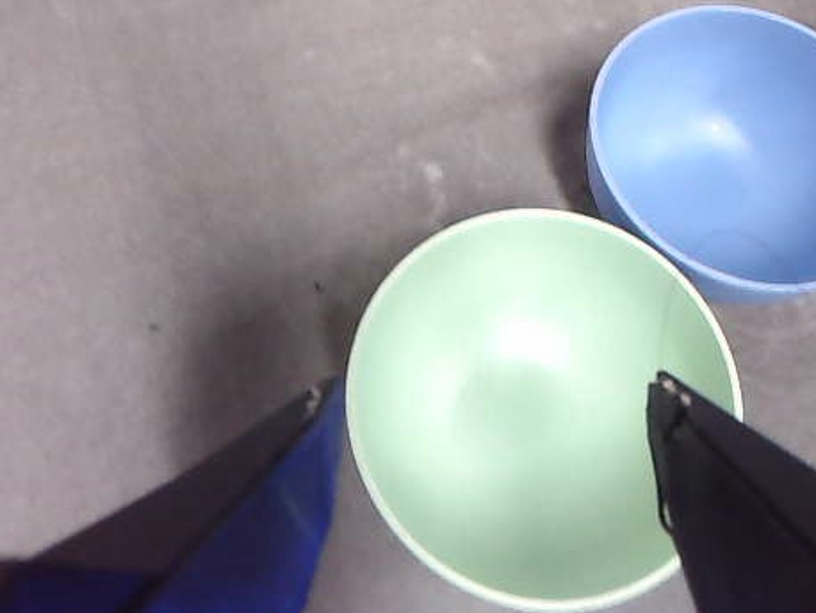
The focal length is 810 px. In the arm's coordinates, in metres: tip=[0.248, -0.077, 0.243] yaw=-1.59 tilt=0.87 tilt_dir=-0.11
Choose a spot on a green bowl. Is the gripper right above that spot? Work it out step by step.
Green bowl: at (514, 343)
Where the gripper would land: (447, 553)
Error right in the image ~ 0.031 m
Error up in the image ~ 0.099 m
Image right, in the arm's axes = (cos(yaw), sin(yaw)) = (cos(-1.59), sin(-1.59)) = (-0.019, -1.000)
Image up, in the arm's axes = (-sin(yaw), cos(yaw)) = (1.000, -0.019)
Move = error right * image right + error up * image up = 0.031 * (-0.019, -1.000) + 0.099 * (1.000, -0.019) = (0.098, -0.033) m
Target = tip + move = (0.248, -0.077) + (0.098, -0.033) = (0.346, -0.110) m
Distance to move = sqrt(0.098**2 + (-0.033)**2) = 0.103 m
Lined up (within 0.02 m)? 0.103 >= 0.02, so no
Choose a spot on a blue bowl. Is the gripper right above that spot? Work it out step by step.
Blue bowl: at (747, 148)
Where the gripper would land: (447, 553)
Error right in the image ~ 0.157 m
Error up in the image ~ 0.209 m
Image right, in the arm's axes = (cos(yaw), sin(yaw)) = (cos(-1.59), sin(-1.59)) = (-0.019, -1.000)
Image up, in the arm's axes = (-sin(yaw), cos(yaw)) = (1.000, -0.019)
Move = error right * image right + error up * image up = 0.157 * (-0.019, -1.000) + 0.209 * (1.000, -0.019) = (0.206, -0.161) m
Target = tip + move = (0.248, -0.077) + (0.206, -0.161) = (0.454, -0.238) m
Distance to move = sqrt(0.206**2 + (-0.161)**2) = 0.261 m
Lined up (within 0.02 m)? 0.261 >= 0.02, so no
